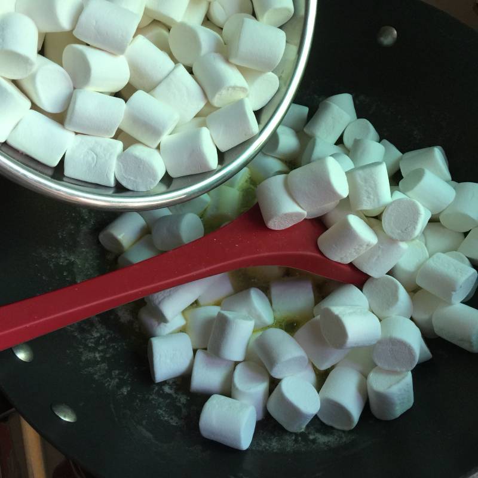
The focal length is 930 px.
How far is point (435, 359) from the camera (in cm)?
51.3
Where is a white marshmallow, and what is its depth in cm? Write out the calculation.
Pixel: (40, 138)
Edge pixels: (14, 128), (67, 148)
Size in pixels = sqrt((67 - 14)^2 + (148 - 128)^2) = 57 px
Real size ≈ 2.7 cm
Distance = focal length * real size / size in pixels = 930 * 2.7 / 57 = 44.1 cm
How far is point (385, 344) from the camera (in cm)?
48.3
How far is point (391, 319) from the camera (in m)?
0.498
